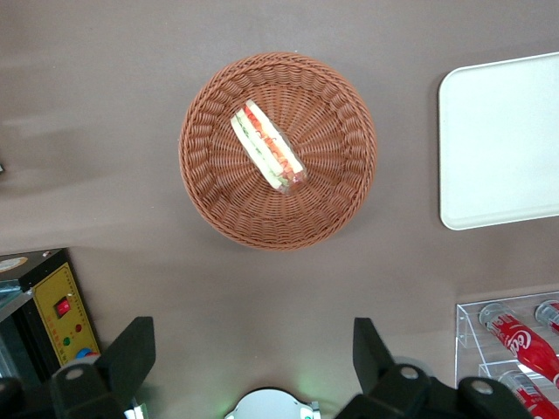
cream tray (x, y):
(503, 140)
round reddish-brown wicker basket (x, y):
(210, 191)
yellow switch box in view:
1
the spot at pixel (505, 291) depth (from camera):
0.64 m
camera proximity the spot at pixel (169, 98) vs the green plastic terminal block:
No green plastic terminal block in this image
sandwich position in the image:
(266, 147)
